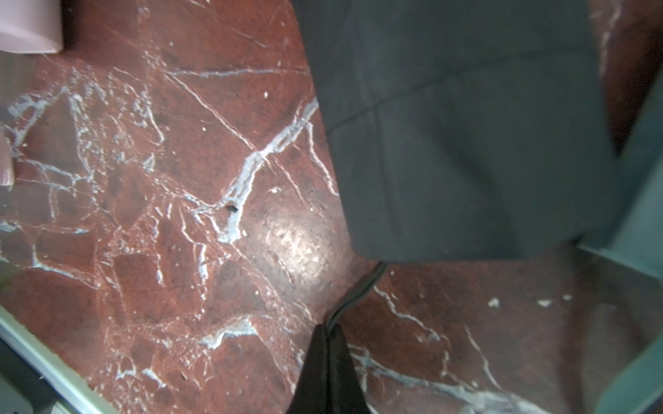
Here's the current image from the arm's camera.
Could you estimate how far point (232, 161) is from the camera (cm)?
It's 10.1 cm away.

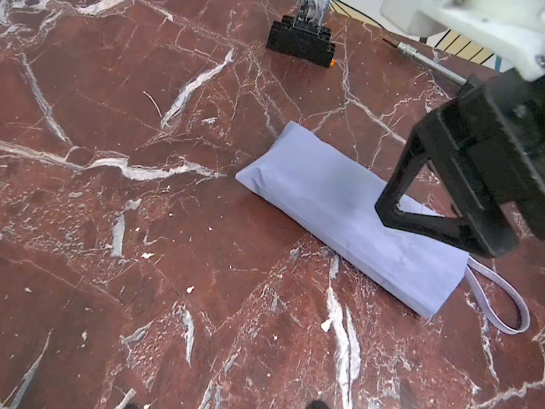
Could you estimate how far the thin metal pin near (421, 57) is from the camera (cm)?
It's 46.7 cm away.

